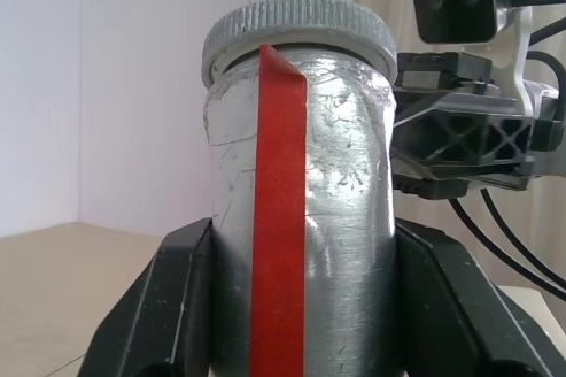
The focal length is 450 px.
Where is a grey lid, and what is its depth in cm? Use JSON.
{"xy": [325, 21], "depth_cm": 9.0}
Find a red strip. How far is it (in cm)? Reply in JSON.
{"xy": [279, 236], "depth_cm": 7.5}
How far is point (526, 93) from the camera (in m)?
0.23
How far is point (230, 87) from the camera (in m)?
0.09
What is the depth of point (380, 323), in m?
0.08
